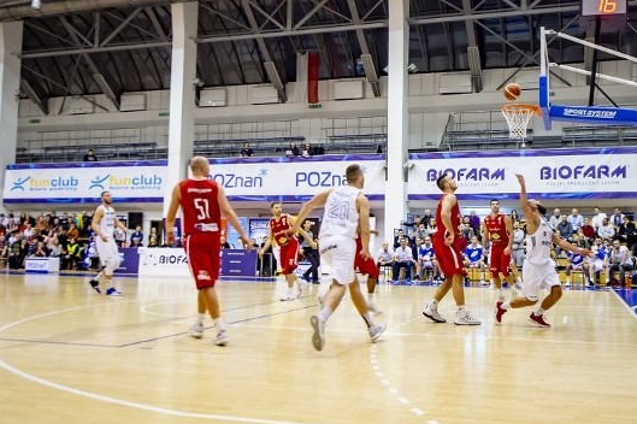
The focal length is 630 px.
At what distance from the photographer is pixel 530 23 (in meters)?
24.6

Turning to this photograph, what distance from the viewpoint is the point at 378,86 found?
27.4 metres

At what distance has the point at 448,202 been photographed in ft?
26.7

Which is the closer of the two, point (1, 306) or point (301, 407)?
point (301, 407)

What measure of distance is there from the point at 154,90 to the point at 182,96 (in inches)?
348

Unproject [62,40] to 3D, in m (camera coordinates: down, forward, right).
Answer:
(-8.05, 29.88, -11.94)

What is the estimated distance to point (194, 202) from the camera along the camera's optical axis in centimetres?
684

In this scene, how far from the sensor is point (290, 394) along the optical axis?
434 centimetres

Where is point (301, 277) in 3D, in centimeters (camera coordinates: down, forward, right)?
(201, 1953, -49)

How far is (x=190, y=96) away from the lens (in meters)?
24.3

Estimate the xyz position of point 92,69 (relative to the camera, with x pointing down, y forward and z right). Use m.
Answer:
(-7.01, 31.25, -11.03)

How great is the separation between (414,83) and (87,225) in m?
14.7

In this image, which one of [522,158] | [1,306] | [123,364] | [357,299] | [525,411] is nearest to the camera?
[525,411]

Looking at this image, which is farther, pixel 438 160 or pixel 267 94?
pixel 267 94

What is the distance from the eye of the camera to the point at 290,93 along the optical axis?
29.2 m

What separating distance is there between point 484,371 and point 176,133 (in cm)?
2036

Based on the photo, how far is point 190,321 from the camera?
347 inches

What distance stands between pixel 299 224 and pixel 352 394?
2603 mm

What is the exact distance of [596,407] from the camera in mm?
3979

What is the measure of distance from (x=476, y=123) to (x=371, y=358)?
22.5m

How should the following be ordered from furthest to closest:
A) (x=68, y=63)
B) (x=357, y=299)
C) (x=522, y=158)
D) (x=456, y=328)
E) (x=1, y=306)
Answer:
(x=68, y=63) > (x=522, y=158) > (x=1, y=306) > (x=456, y=328) > (x=357, y=299)

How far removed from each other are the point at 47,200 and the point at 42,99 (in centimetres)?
972

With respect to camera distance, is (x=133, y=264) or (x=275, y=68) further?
(x=275, y=68)
